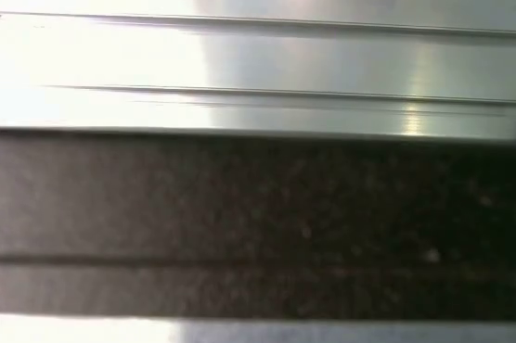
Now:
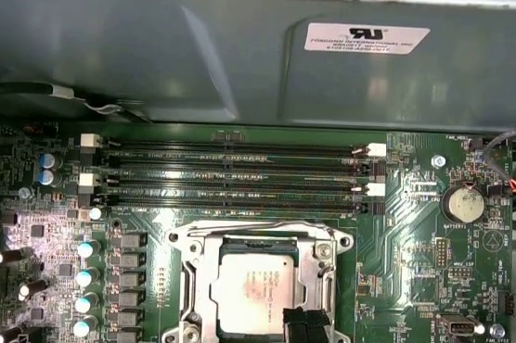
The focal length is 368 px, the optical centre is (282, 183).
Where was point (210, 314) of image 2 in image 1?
out of view
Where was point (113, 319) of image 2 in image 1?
out of view
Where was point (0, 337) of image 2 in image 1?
out of view
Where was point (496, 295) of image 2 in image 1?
out of view
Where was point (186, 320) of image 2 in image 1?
out of view
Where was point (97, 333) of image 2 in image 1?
out of view
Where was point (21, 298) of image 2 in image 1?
out of view
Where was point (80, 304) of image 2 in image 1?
out of view
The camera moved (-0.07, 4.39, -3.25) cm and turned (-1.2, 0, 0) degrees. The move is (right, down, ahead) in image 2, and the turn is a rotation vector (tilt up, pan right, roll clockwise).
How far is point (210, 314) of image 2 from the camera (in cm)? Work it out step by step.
Match in image 1: out of view, so can't triangulate
Depth: about 19.3 cm
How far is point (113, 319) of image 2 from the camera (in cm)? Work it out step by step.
Match in image 1: out of view, so can't triangulate
Depth: about 19.8 cm
